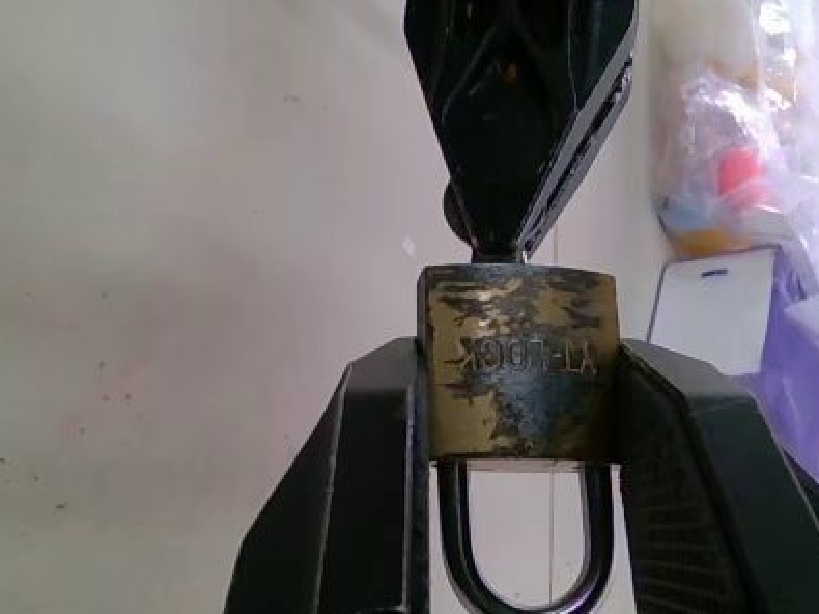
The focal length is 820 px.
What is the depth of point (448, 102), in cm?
10.5
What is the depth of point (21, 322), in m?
0.16
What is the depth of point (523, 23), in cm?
10.1
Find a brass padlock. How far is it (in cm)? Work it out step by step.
Pixel: (523, 364)
Endpoints: (517, 456), (520, 263)
Size in pixels = √((520 − 517)² + (456 − 263)²) = 193 px
Real size ≈ 2.3 cm
Depth = focal length × real size ÷ size in pixels = 820 × 2.3 ÷ 193 = 9.8 cm
